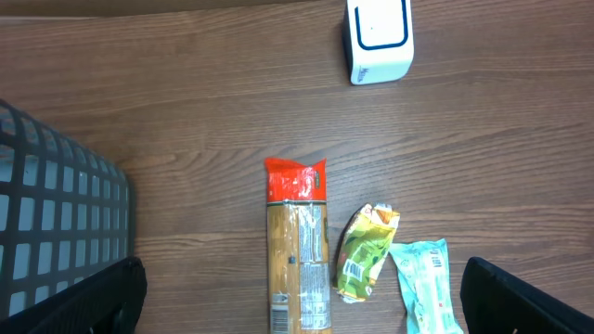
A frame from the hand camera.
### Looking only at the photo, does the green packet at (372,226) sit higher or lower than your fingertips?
In the photo, the green packet at (372,226) appears higher than the fingertips.

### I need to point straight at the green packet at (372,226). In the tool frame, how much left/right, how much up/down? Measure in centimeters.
Move the gripper 10.0 cm right and 17.8 cm down.

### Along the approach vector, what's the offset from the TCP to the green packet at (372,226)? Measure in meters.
0.259 m more.

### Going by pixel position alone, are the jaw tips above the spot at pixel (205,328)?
Yes.

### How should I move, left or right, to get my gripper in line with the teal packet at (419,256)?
The teal packet at (419,256)? right.

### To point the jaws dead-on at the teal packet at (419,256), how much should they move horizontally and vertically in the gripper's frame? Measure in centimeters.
The alignment correction needed for the teal packet at (419,256) in the gripper's own frame is 16.9 cm right and 22.1 cm down.

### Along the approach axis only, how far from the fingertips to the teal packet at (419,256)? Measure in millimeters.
About 249 mm, forward only.

